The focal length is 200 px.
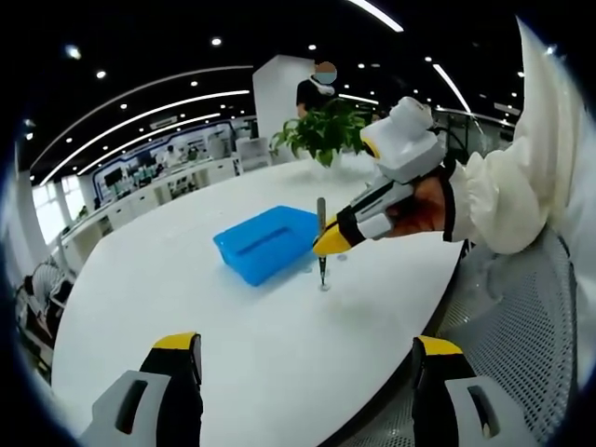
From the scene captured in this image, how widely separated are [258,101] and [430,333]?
13.400 feet

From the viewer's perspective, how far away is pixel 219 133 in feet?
14.859

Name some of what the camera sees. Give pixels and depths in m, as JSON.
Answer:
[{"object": "tweezers", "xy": [322, 264], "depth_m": 0.251}, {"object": "small washer", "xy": [325, 288], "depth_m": 0.271}, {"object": "container", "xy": [265, 242], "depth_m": 0.384}, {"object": "potted plant", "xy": [321, 135], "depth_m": 0.589}]

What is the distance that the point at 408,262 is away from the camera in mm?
297

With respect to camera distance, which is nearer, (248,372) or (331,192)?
(248,372)

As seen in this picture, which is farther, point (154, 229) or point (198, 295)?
point (154, 229)

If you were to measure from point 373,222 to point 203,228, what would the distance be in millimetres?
472

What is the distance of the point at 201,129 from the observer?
423.7cm

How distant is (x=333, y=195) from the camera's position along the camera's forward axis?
23.60 inches

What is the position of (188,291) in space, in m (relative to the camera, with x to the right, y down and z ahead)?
(-0.205, 0.083, 0.280)

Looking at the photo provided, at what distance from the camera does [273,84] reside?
248.1 cm

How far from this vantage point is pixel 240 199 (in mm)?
660

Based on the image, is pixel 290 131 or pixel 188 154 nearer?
pixel 290 131

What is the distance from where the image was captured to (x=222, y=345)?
198 mm

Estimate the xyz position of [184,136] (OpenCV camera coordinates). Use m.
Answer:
(-3.465, -2.944, 4.037)

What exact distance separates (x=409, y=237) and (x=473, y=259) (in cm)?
14.0

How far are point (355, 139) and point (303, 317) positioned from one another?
673 mm

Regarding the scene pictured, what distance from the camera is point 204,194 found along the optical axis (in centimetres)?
83.7
